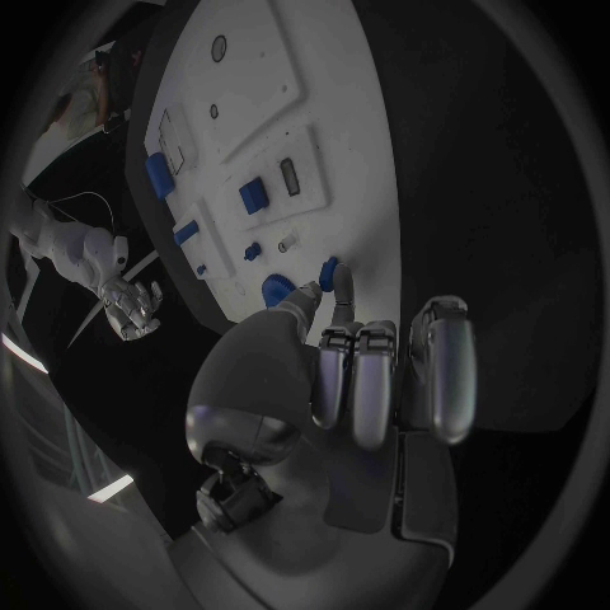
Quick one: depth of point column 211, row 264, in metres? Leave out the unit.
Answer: 0.240
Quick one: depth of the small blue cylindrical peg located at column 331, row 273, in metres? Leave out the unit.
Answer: 0.127
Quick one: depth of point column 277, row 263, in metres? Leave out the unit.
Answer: 0.181
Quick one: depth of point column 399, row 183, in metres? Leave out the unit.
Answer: 0.091
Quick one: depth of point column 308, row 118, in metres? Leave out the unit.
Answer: 0.090
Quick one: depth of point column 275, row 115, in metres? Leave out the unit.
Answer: 0.090
